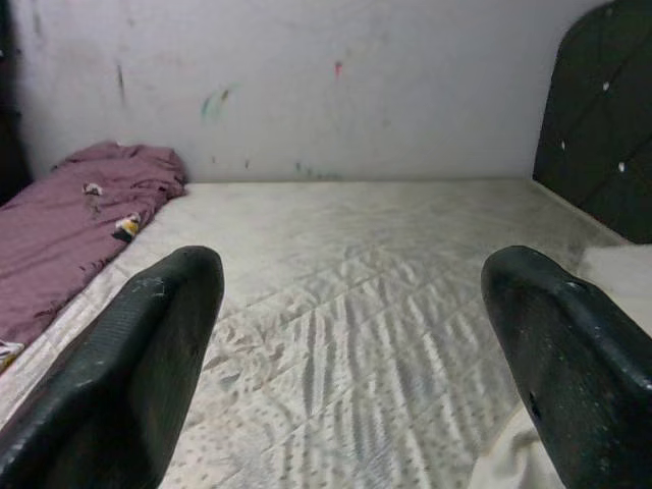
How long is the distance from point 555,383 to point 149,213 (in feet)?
3.976

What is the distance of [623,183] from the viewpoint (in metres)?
1.001

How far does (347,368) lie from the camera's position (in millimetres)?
625

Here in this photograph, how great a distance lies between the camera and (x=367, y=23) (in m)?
1.253

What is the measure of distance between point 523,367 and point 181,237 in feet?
3.426

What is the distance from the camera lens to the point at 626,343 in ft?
0.198

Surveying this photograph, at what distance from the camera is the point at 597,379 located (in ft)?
0.204

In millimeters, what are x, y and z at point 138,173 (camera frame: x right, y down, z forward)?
(-589, -214, 1275)

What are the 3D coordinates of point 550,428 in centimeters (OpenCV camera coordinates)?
(4.1, 3.4, 7.6)

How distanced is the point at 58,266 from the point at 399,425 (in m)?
0.773

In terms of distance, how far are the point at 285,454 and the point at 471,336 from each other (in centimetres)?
36.0

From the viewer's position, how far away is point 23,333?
0.694 meters

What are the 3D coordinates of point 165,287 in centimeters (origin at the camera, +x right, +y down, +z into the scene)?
(-2.9, 0.8, 7.4)

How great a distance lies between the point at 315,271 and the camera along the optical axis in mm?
888

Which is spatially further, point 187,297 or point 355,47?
point 355,47

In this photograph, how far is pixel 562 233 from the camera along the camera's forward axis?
1037 mm

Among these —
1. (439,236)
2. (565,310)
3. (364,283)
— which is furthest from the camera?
(439,236)

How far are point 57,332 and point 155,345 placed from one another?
79.4 centimetres

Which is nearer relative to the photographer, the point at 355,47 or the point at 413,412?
the point at 413,412

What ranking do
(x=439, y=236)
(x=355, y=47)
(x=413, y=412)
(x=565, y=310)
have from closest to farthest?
(x=565, y=310) < (x=413, y=412) < (x=439, y=236) < (x=355, y=47)

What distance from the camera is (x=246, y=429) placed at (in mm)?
527

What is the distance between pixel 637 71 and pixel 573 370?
3.911 feet

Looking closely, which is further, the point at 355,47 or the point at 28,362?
the point at 355,47
